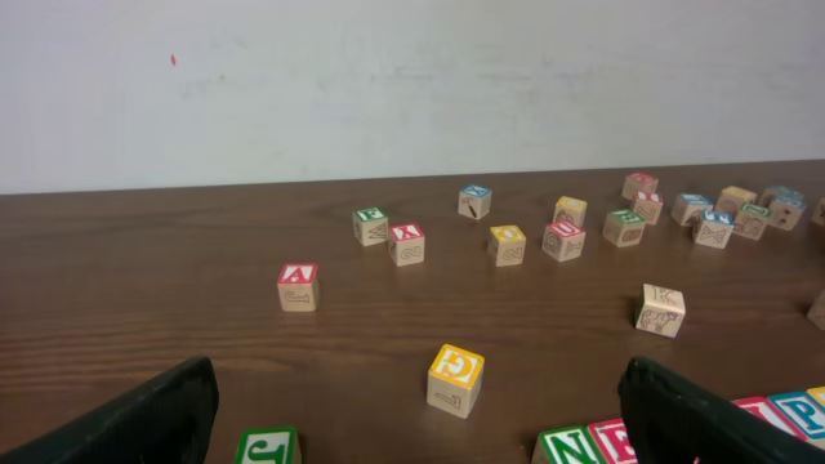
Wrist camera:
### Set the gripper width for the block at column 456, row 369: how wide is it?
around 3.4 cm

### Between the green-lettered cube at column 267, row 446 and the block at column 456, row 369, how far is it?
around 12.2 cm

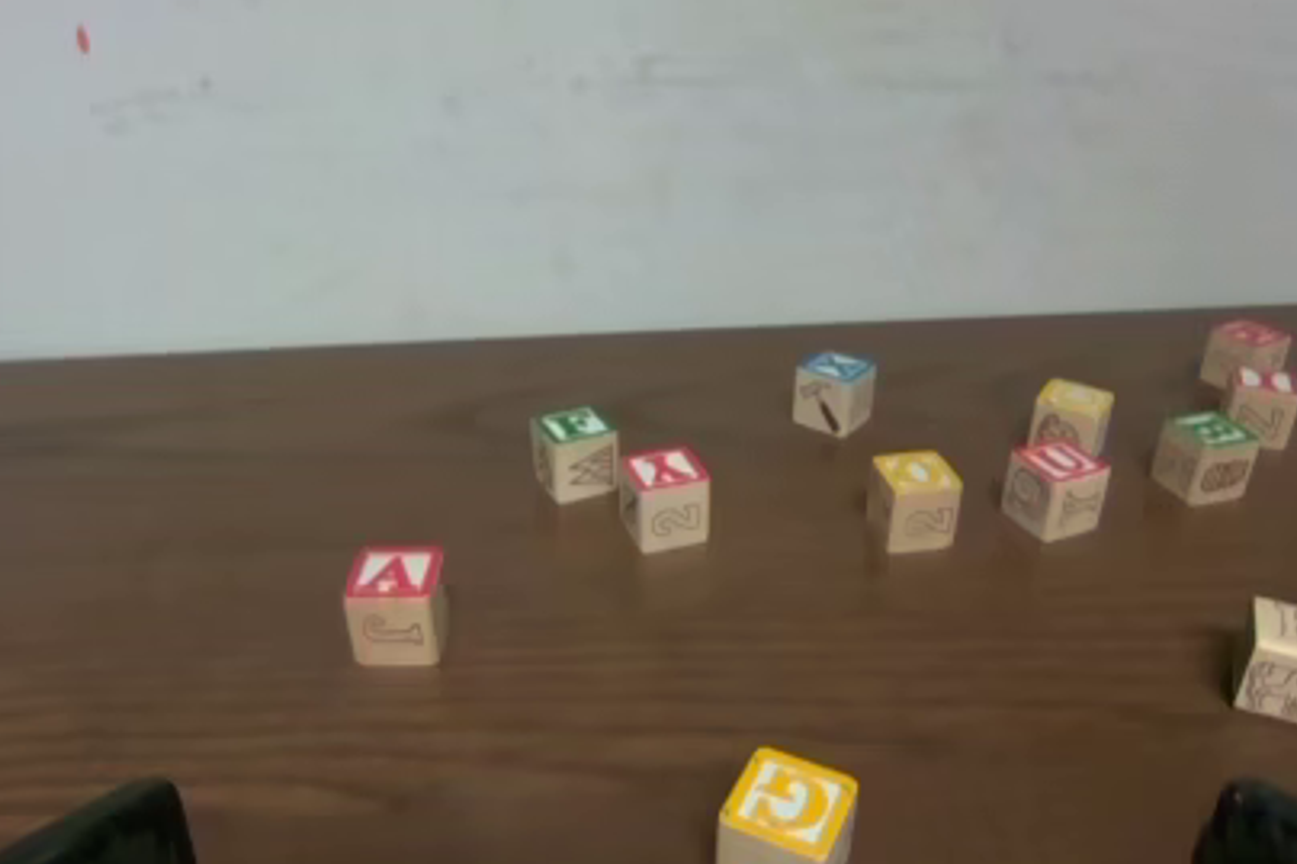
### Set the gripper width for the pale block at column 913, row 486: how wide is it?
around 3.6 cm

